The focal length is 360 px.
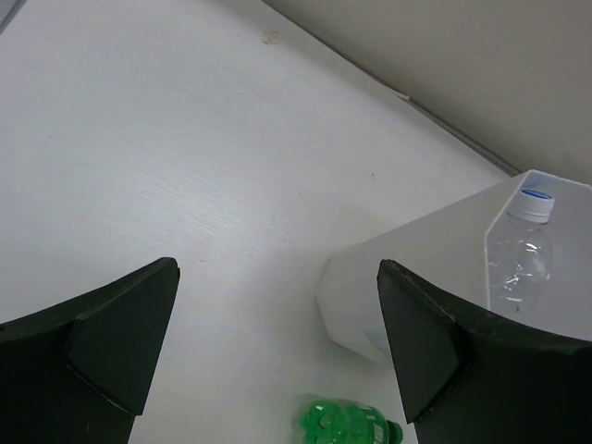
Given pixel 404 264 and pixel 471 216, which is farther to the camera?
pixel 404 264

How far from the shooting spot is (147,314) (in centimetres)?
12.0

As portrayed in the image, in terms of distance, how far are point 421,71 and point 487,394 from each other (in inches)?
25.34

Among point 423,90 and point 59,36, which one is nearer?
point 59,36

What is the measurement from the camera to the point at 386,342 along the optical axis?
356mm

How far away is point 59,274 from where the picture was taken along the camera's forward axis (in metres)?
0.385

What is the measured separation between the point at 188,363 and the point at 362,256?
0.787ft

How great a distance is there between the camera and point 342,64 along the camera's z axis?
1.973 ft

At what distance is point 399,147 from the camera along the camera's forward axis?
0.624 metres

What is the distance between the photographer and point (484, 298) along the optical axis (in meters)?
0.245

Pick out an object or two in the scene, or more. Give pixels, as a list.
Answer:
- water bottle (516, 268)

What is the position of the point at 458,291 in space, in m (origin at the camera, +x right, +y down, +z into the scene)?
(0.126, 0.049, 0.268)

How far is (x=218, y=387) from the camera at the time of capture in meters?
0.434

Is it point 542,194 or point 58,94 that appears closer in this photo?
point 542,194

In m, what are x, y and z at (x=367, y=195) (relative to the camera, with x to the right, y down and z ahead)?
(0.125, -0.048, 0.579)

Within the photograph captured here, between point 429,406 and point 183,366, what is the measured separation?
38.3 cm

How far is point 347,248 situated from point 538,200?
0.273m

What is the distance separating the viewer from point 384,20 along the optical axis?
538 millimetres
